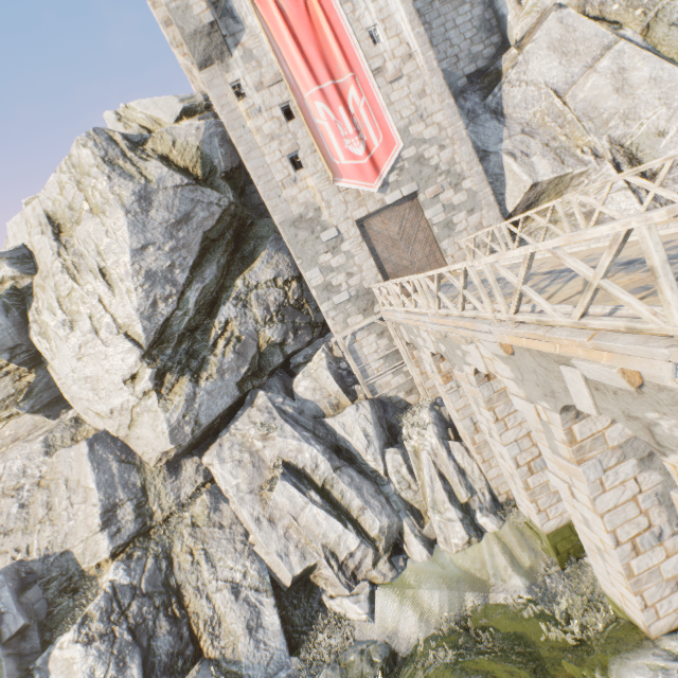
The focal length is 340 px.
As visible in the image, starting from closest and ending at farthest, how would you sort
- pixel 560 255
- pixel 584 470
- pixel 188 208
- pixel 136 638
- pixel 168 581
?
1. pixel 560 255
2. pixel 584 470
3. pixel 136 638
4. pixel 168 581
5. pixel 188 208

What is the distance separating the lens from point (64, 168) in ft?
50.0

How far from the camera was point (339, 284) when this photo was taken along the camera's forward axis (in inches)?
582

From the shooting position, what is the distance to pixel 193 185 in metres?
14.9

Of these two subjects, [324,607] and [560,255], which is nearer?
[560,255]

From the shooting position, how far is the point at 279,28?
13258 mm

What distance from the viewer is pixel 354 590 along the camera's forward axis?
12.2 meters

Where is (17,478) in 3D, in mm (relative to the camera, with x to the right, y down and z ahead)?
(-14686, 6363, 15484)

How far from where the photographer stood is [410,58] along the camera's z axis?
14055mm

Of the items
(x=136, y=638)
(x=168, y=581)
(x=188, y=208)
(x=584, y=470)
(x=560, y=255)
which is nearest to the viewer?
(x=560, y=255)

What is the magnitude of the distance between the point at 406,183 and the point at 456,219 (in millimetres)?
2700

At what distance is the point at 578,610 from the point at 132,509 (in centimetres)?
1539

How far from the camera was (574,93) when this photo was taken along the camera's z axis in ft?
47.8

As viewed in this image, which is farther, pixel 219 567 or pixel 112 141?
pixel 112 141

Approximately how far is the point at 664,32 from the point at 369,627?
82.5ft

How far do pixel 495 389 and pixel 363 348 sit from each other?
6996 mm

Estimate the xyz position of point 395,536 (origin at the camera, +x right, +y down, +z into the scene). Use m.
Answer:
(2.14, 7.45, 12.79)

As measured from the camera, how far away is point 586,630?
7.70m

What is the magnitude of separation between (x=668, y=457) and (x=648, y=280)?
2332 millimetres

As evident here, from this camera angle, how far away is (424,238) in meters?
15.1

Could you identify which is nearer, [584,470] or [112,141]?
[584,470]

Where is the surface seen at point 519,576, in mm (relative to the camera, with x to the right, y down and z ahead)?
(5432, 7153, 10195)

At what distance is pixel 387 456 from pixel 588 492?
8526 millimetres
